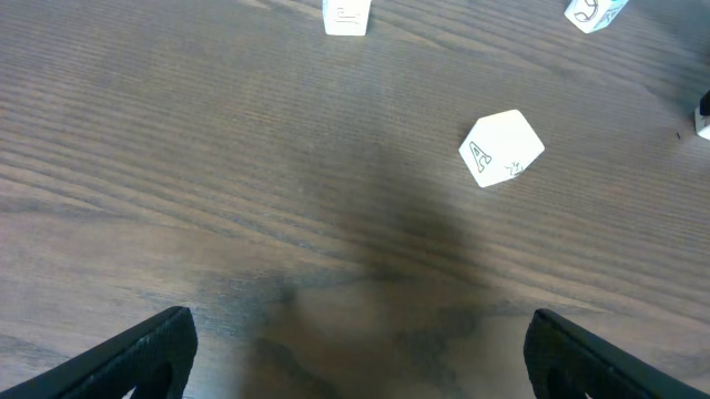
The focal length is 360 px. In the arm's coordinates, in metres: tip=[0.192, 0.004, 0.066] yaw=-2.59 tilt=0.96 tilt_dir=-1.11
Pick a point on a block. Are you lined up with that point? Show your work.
Block: at (501, 147)
Going straight down, the gripper lands at: (331, 355)
Offset right in the image ~ 0.085 m
Offset up in the image ~ 0.104 m
Image right, in the arm's axes = (cos(yaw), sin(yaw)) = (cos(-2.59), sin(-2.59)) = (-0.852, -0.524)
Image up, in the arm's axes = (-sin(yaw), cos(yaw)) = (0.524, -0.852)
Move = offset right * image right + offset up * image up = 0.085 * (-0.852, -0.524) + 0.104 * (0.524, -0.852) = (-0.018, -0.133) m
New position = tip + move = (0.192, 0.004) + (-0.018, -0.133) = (0.174, -0.129) m
Length of the move = sqrt((-0.018)**2 + (-0.133)**2) = 0.134 m
Lined up (within 0.02 m)? 0.134 >= 0.02, so no
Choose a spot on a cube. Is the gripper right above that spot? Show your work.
Cube: at (348, 18)
Going straight down, the gripper lands at: (331, 355)
Offset right in the image ~ 0.001 m
Offset up in the image ~ 0.217 m
Image right, in the arm's axes = (cos(yaw), sin(yaw)) = (cos(-2.59), sin(-2.59)) = (-0.852, -0.524)
Image up, in the arm's axes = (-sin(yaw), cos(yaw)) = (0.524, -0.852)
Move = offset right * image right + offset up * image up = 0.001 * (-0.852, -0.524) + 0.217 * (0.524, -0.852) = (0.113, -0.185) m
New position = tip + move = (0.192, 0.004) + (0.113, -0.185) = (0.305, -0.181) m
Length of the move = sqrt(0.113**2 + (-0.185)**2) = 0.217 m
Lined up (within 0.02 m)? 0.217 >= 0.02, so no
